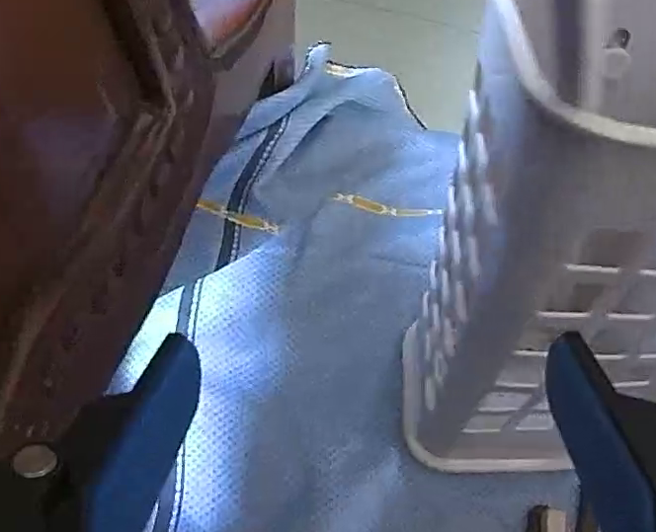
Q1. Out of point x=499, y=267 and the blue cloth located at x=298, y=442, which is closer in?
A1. It looks like point x=499, y=267 is nearer.

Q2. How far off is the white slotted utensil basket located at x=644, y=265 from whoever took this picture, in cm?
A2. Estimated at 11.5 centimetres.

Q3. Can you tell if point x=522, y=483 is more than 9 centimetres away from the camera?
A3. Yep

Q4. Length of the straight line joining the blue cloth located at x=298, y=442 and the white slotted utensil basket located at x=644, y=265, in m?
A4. Just about 0.127 metres.

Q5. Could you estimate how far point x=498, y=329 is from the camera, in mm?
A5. Roughly 134 millimetres from the viewpoint.

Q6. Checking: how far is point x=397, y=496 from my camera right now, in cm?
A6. Looks like 19.1 centimetres.

